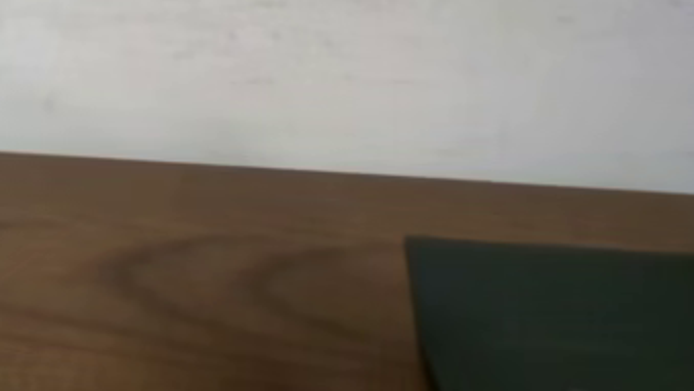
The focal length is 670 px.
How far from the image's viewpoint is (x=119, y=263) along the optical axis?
0.396 m

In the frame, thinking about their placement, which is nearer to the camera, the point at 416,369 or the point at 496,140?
the point at 416,369

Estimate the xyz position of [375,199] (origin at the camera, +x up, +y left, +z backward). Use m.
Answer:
(-0.003, -0.017, -0.470)

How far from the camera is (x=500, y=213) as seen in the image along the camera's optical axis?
1.572 feet

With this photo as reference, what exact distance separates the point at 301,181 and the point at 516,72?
0.529ft

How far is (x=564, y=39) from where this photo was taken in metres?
0.456

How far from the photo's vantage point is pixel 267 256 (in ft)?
1.373

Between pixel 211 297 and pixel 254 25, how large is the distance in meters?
0.178

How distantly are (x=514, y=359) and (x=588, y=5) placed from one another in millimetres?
223

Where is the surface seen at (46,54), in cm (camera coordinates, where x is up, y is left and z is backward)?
(9.8, 20.7, -43.0)

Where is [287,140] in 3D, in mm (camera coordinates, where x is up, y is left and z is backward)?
(41, 45, -492)

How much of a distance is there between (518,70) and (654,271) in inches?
6.12

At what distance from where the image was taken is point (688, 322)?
1.437ft

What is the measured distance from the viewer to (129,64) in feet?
1.449

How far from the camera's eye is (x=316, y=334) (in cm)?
38.5

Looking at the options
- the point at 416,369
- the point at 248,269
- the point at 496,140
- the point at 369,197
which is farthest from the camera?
the point at 496,140

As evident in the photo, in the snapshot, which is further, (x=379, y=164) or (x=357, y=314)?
(x=379, y=164)

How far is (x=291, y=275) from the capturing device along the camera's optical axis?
411 millimetres

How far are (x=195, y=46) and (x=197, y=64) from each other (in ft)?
0.046

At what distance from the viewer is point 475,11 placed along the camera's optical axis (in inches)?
17.25

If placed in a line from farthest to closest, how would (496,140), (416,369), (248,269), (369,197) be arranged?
(496,140) > (369,197) > (248,269) > (416,369)

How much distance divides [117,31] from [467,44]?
0.231 m

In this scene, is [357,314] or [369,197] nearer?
[357,314]
